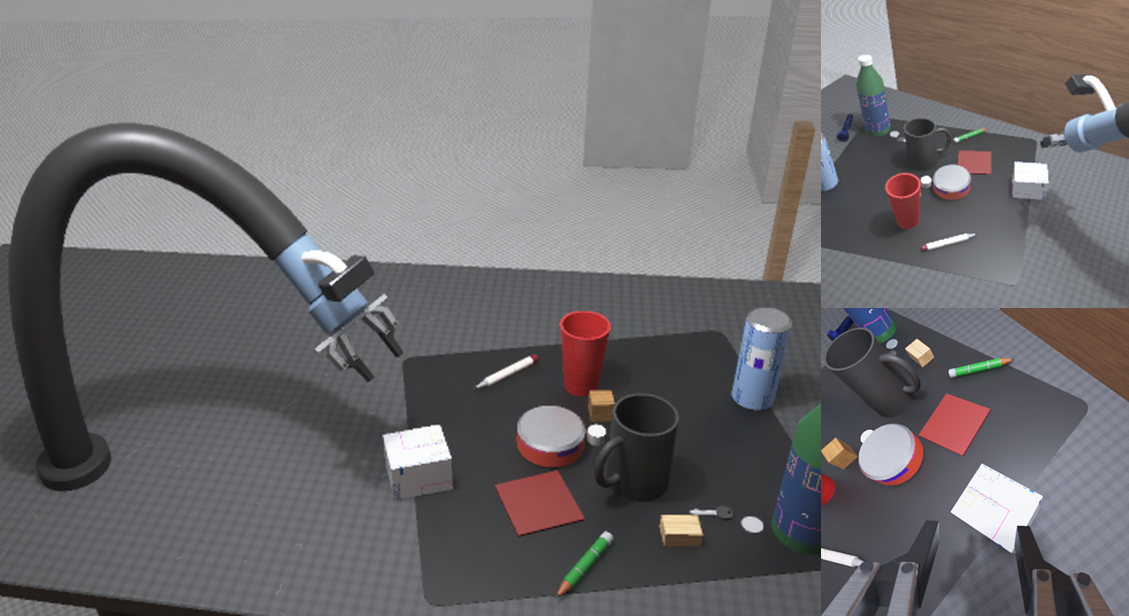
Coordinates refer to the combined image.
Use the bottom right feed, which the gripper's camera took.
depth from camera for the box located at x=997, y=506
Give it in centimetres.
around 22.4 centimetres
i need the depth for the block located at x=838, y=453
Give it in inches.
around 13.1 inches
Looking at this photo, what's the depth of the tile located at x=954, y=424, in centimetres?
around 33.5 centimetres
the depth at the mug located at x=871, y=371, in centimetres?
around 29.5 centimetres
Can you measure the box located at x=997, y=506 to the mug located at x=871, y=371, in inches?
around 9.3 inches
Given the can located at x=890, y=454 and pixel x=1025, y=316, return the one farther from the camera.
pixel x=1025, y=316
